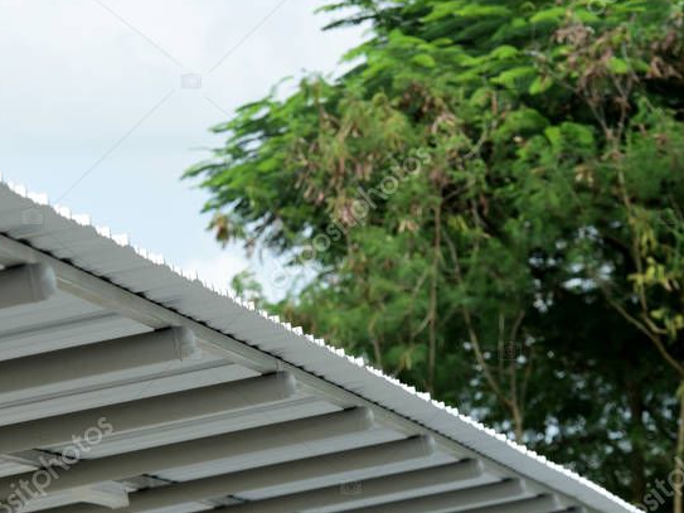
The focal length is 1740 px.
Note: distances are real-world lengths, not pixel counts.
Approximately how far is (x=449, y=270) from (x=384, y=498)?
30.8 feet

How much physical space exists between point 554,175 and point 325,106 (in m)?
3.44

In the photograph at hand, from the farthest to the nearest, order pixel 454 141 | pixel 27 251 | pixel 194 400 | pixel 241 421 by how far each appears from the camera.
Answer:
pixel 454 141 → pixel 241 421 → pixel 194 400 → pixel 27 251

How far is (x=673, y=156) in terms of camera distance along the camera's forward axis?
17.7 metres

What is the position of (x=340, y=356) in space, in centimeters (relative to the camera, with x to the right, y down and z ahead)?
(0, 31, 549)

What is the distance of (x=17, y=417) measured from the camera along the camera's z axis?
6.08 meters

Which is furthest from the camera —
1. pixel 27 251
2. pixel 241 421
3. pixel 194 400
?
pixel 241 421

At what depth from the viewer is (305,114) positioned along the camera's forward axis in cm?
2034

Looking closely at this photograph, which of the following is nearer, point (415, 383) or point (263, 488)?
point (263, 488)

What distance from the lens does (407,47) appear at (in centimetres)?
2035

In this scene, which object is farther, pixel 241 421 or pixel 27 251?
pixel 241 421

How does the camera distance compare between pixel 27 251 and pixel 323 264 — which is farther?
pixel 323 264

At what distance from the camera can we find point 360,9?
2217cm

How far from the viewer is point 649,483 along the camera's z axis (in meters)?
18.1

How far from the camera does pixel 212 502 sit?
27.8 feet

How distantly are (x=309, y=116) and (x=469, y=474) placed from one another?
40.1 ft

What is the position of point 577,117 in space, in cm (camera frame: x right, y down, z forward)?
(264, -155, 1965)

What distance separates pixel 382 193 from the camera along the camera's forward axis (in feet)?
59.7

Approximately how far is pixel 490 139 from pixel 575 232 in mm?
1397

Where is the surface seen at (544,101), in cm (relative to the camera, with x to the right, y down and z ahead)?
(227, -173, 1959)

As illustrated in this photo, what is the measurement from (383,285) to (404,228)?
63 centimetres

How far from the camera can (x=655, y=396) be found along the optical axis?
1907 cm

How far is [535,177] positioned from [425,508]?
9338 mm
